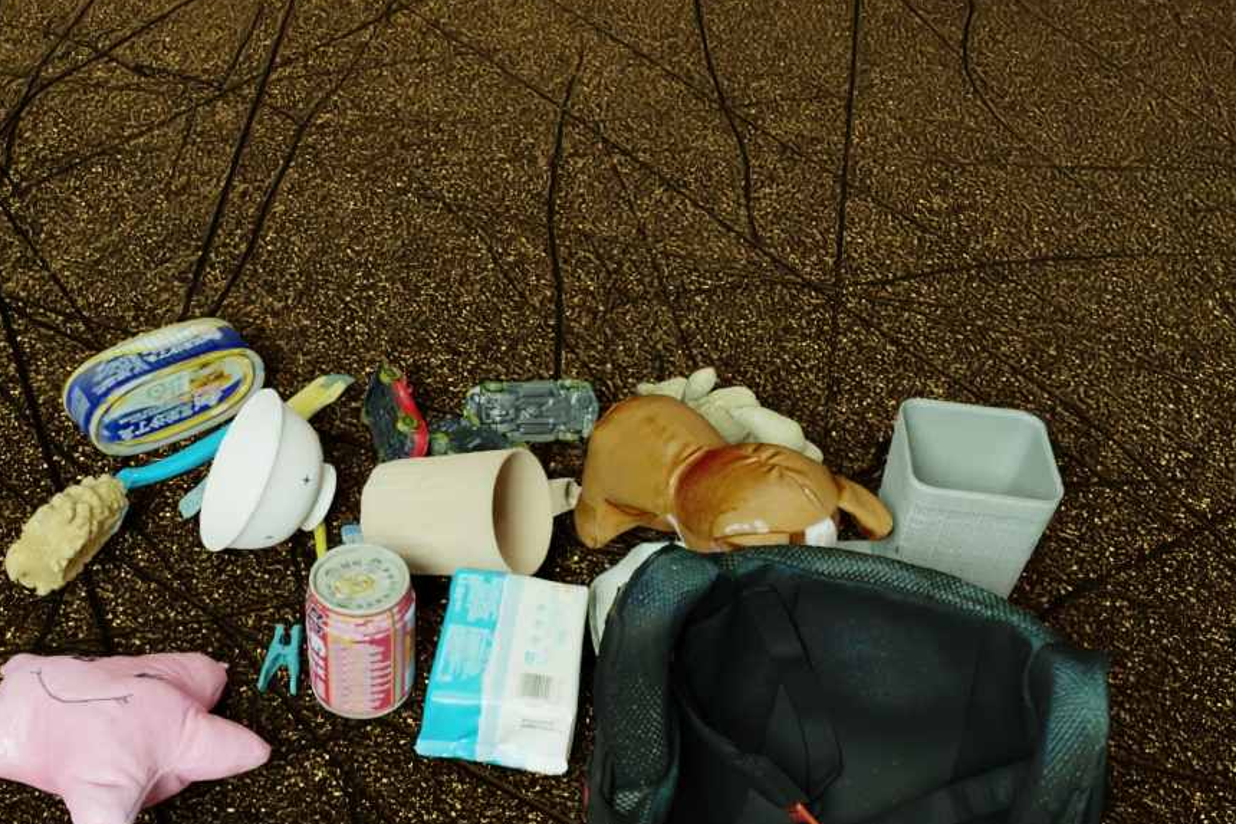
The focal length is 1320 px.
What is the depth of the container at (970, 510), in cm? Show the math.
Opposite edges: (889, 450), (1058, 505)
Actual span across the view ≈ 11.4 cm
Apparent span = √((1058 - 889)² + (505 - 450)²) = 178 px
Distance = focal length × actual span / apparent span = 1320 × 11.4 / 178 = 84.5 cm
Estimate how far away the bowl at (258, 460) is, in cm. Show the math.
Opposite edges: (267, 389), (267, 547)
Actual span across the view ≈ 11.1 cm
Apparent span = 547 - 389 = 158 px
Distance = focal length × actual span / apparent span = 1320 × 11.1 / 158 = 92.7 cm
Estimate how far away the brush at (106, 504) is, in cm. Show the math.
Opposite edges: (35, 592), (229, 424)
Actual span across the view ≈ 18.3 cm
Apparent span = √((229 - 35)² + (592 - 424)²) = 257 px
Distance = focal length × actual span / apparent span = 1320 × 18.3 / 257 = 94.0 cm
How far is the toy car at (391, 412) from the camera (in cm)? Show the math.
Opposite edges: (381, 362), (415, 457)
Actual span across the view ≈ 7.7 cm
Apparent span = √((415 - 381)² + (457 - 362)²) = 101 px
Distance = focal length × actual span / apparent span = 1320 × 7.7 / 101 = 100.6 cm
